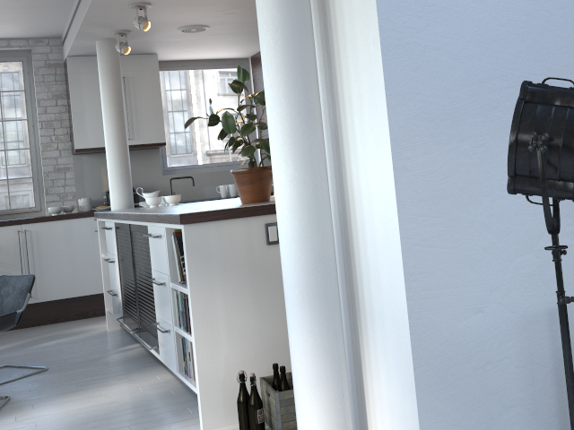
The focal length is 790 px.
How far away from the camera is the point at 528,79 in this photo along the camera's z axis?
3.24m

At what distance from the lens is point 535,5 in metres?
3.25

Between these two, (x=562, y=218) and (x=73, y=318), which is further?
(x=73, y=318)

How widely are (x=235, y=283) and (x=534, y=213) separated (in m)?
1.89

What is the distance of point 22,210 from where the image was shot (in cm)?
962

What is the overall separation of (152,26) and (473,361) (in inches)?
229

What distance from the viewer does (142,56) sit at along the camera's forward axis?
9.51 metres

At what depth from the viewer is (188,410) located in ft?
16.3

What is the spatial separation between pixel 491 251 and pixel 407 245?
0.38m

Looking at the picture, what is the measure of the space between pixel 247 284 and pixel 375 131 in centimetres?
171

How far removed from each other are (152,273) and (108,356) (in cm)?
170

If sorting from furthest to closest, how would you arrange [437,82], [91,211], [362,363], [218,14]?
[91,211]
[218,14]
[362,363]
[437,82]

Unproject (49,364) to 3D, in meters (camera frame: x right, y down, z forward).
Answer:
(-1.96, 1.23, 6.91)

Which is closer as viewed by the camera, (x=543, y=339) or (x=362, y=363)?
(x=543, y=339)

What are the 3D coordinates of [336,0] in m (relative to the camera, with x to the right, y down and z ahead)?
(0.21, -0.92, 3.35)

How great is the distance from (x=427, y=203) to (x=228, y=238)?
5.60 feet

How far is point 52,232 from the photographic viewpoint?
910 centimetres

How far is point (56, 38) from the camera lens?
31.5ft

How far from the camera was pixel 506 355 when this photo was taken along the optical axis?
3207mm

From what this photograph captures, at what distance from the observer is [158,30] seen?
8225 mm

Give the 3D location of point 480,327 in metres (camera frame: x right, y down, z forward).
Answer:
(0.77, 0.45, 3.17)

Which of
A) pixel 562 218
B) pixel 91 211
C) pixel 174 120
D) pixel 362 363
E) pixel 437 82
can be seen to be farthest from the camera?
pixel 174 120

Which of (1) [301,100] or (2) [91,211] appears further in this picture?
(2) [91,211]
